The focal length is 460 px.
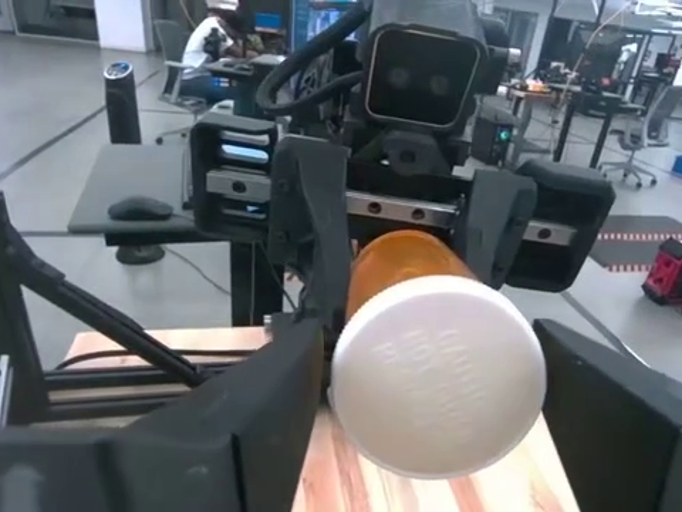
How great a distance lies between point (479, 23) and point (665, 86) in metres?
4.852

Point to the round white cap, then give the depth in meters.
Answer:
[438, 374], 0.093 meters

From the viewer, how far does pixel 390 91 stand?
0.206m

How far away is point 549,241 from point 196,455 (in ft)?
0.701

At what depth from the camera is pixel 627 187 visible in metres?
4.383

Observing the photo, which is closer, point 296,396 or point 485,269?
point 296,396

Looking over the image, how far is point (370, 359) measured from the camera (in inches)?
3.70

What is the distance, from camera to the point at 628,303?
2.586 m

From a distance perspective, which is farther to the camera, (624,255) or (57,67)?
(57,67)

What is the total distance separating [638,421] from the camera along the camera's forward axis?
6.1 centimetres

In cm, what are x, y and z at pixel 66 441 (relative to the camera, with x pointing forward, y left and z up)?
(3.7, 2.1, -1.4)

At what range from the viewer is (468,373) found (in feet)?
0.304

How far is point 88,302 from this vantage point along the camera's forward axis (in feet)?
1.720

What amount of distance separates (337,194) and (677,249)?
310.2 cm

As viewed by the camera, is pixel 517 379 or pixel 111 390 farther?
pixel 111 390

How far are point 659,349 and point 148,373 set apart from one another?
248.0 cm

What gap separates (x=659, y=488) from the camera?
0.190ft

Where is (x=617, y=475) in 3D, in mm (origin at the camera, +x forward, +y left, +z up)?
(67, -42, -34)
